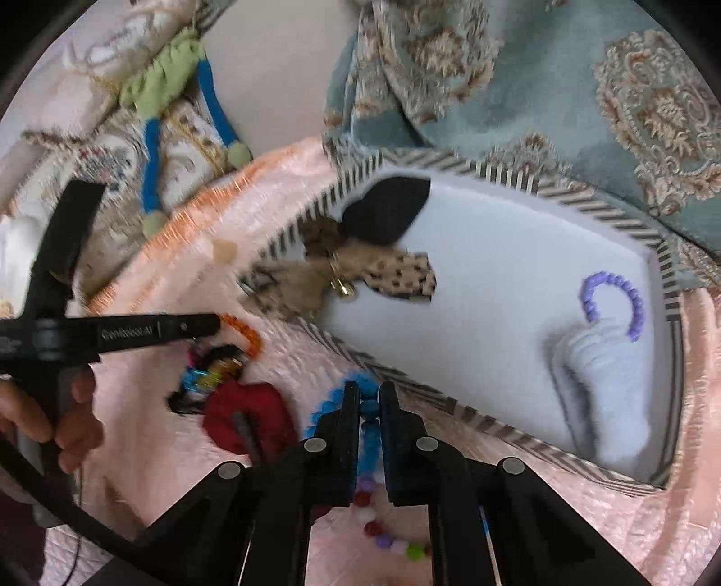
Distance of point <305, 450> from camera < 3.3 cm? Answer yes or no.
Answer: no
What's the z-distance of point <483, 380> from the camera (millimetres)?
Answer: 154 mm
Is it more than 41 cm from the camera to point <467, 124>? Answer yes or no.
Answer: no
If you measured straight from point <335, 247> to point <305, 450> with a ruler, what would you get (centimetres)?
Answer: 17 cm
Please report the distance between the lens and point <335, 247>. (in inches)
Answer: 8 in
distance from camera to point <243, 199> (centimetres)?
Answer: 36 cm
